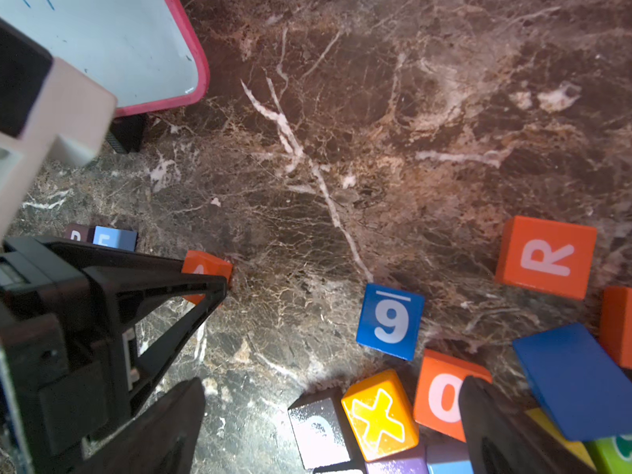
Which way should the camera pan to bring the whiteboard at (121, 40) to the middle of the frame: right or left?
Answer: left
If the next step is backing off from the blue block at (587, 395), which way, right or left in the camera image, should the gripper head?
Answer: left
